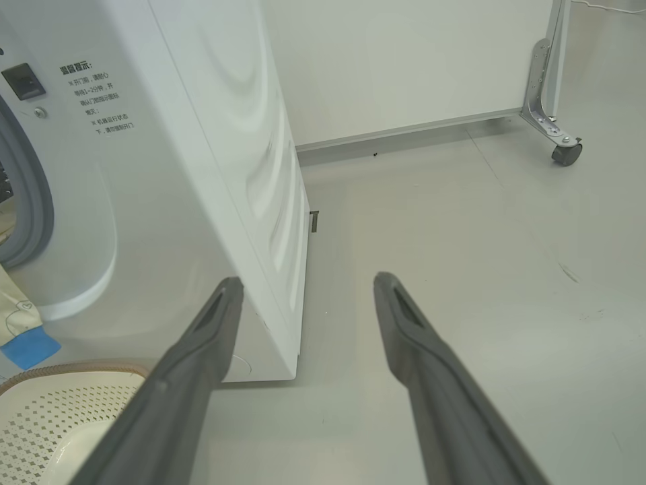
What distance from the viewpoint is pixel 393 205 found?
803 millimetres

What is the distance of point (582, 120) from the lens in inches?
35.84

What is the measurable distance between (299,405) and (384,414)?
12.5cm

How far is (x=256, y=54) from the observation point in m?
0.47

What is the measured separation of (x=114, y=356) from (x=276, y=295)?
0.25 meters

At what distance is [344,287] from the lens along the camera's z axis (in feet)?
2.12

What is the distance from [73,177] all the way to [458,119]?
88.3 centimetres

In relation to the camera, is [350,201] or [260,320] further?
[350,201]

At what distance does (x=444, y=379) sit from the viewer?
0.241ft

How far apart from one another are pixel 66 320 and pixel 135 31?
0.36m

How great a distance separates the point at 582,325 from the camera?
513 millimetres

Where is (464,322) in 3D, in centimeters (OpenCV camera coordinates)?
(23.2, 13.1, 55.3)

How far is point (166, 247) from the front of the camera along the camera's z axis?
30.7 centimetres

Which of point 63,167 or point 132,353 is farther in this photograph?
point 132,353

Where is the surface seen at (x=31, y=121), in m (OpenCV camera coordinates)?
(-0.228, -0.095, 0.243)

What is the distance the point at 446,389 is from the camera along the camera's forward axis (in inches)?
2.81

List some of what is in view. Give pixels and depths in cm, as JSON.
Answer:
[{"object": "washer", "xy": [202, 168], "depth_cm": 27.8}]

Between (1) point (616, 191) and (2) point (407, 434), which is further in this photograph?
(1) point (616, 191)
